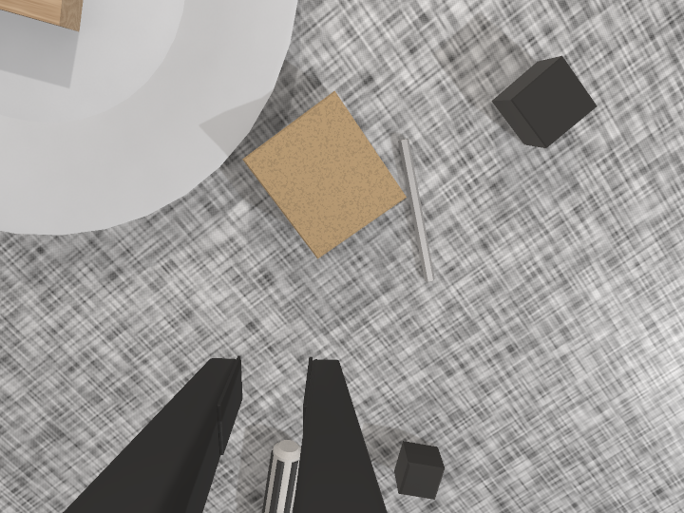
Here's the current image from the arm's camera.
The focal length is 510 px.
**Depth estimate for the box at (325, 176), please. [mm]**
248 mm

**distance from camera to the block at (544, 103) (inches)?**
9.7 in

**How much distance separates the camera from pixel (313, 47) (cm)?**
26.5 cm

